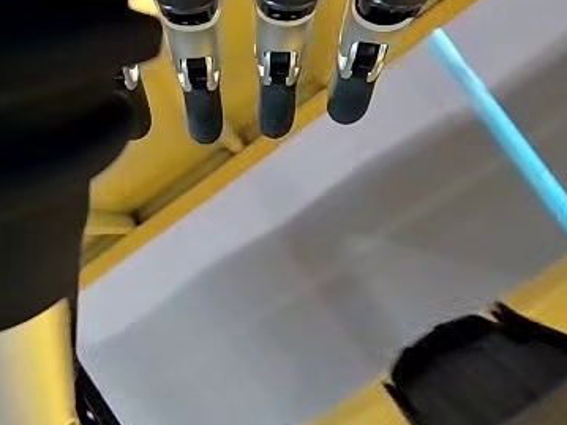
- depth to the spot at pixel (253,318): 84.0 cm
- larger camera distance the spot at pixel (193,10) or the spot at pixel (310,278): the spot at pixel (310,278)
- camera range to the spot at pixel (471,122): 82.2 cm
